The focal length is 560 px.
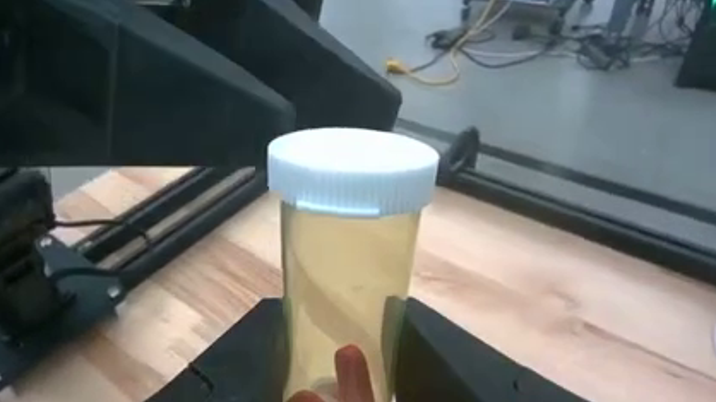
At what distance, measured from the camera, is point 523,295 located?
0.467 metres

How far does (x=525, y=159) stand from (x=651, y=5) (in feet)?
4.267

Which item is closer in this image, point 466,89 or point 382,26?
point 466,89

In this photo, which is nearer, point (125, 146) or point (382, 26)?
point (125, 146)

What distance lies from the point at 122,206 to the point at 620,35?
309.7 cm

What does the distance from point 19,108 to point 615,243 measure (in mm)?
497

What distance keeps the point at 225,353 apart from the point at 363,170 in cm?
3.4

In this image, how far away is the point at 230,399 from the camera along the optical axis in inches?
2.50

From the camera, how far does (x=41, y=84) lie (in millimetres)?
109

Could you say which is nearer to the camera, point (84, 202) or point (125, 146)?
point (125, 146)

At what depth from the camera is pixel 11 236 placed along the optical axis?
358 mm

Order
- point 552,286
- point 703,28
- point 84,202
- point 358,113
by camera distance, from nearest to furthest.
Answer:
point 358,113 → point 552,286 → point 84,202 → point 703,28

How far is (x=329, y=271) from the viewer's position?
0.294ft

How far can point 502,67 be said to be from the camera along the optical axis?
9.943ft

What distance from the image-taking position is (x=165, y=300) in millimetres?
465

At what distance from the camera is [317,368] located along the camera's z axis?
9.6 cm

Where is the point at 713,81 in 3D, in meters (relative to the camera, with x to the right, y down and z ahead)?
(1.520, -0.515, 2.635)

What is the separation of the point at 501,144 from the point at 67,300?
220.2 cm

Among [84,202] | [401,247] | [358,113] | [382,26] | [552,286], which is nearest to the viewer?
[401,247]

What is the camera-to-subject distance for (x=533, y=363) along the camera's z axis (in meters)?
0.412

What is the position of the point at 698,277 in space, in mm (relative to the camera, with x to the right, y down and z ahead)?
(269, 62, 479)

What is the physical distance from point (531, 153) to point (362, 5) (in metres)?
1.951

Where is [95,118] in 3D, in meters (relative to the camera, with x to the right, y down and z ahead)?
(-0.054, -0.017, 0.110)
